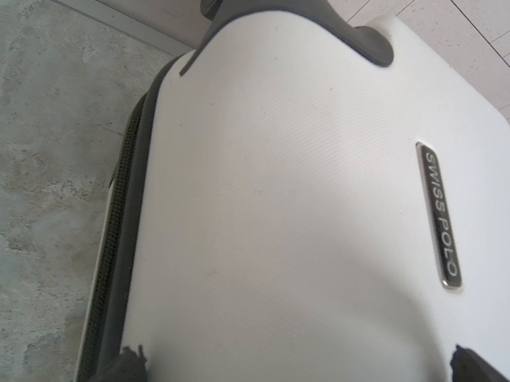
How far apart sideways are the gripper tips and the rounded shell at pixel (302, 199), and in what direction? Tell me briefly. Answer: Looks like 0.2cm right.
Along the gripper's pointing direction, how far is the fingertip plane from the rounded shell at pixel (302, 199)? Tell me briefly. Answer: About 2.4cm.
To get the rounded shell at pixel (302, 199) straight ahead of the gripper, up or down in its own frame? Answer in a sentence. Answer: Shift up.
